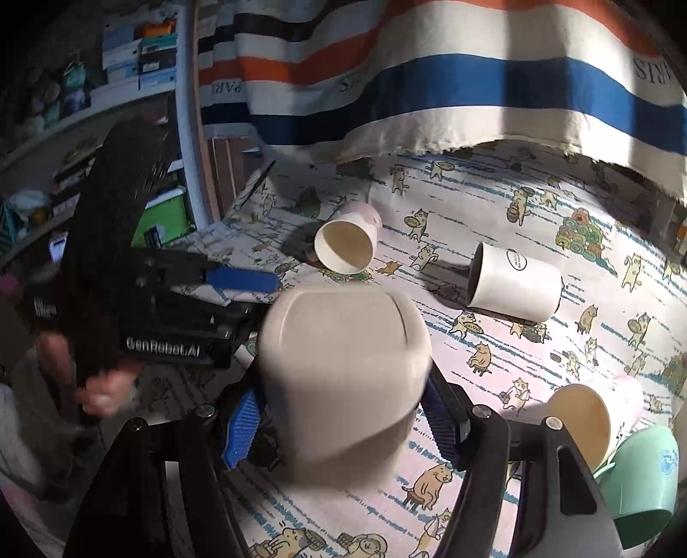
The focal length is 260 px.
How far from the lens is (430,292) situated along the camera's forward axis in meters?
0.33

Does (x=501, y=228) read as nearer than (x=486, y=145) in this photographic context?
Yes

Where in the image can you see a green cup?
[644, 476]

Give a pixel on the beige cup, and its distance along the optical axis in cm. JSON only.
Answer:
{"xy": [344, 365], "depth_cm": 8.5}

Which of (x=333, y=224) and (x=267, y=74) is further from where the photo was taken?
(x=267, y=74)

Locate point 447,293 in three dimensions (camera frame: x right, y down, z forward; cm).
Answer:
(13.6, 0.6, 33.0)

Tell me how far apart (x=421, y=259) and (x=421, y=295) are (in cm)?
8.8

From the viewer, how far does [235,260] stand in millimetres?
420

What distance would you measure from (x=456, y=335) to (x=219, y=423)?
25.7cm

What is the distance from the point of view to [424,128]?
0.24m

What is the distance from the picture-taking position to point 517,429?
64mm

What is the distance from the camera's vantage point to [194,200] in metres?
1.23

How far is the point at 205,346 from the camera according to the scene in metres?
0.10

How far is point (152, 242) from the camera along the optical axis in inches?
42.95

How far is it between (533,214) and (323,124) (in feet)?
1.16

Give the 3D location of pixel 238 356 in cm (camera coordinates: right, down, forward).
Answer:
(-10.8, 6.9, 25.2)

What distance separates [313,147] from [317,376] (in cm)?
41.8

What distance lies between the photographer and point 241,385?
9.0 centimetres

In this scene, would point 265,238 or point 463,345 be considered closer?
point 463,345
